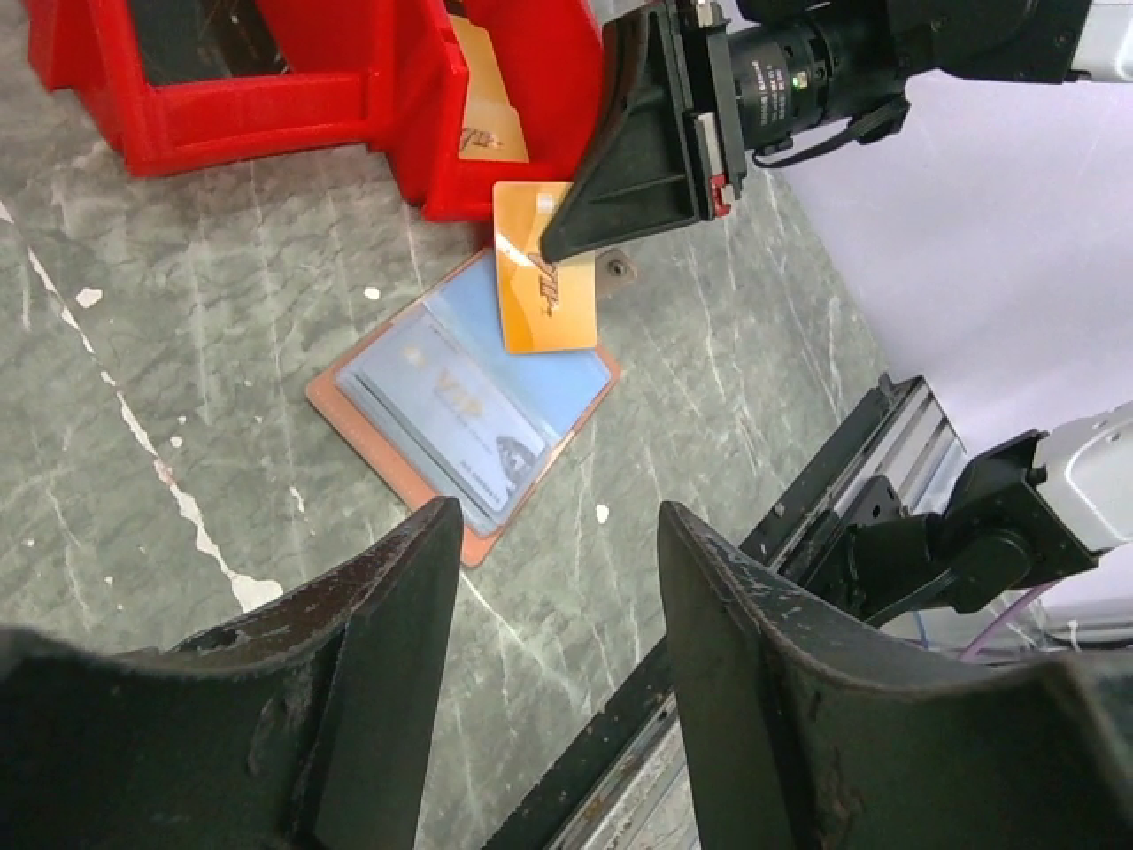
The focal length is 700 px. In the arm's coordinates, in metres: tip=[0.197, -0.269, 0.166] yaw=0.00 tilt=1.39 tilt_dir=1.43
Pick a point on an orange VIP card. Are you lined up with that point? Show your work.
Orange VIP card: pixel (549, 309)
Going straight down, the gripper lands at: (316, 626)
Offset right in the image ~ 0.084 m
Offset up in the image ~ 0.169 m
Image right, in the arm's axes = (cos(yaw), sin(yaw)) = (cos(0.00), sin(0.00)) = (1.000, 0.000)
Image up, in the arm's axes = (-sin(yaw), cos(yaw)) = (0.000, 1.000)
Move = offset right * image right + offset up * image up = 0.084 * (1.000, 0.000) + 0.169 * (0.000, 1.000) = (0.084, 0.169) m
Goal = tip + move = (0.197, -0.269) + (0.084, 0.169) = (0.281, -0.100) m
Distance to move = sqrt(0.084**2 + 0.169**2) = 0.189 m
Lined up (within 0.02 m)? 0.189 >= 0.02, so no
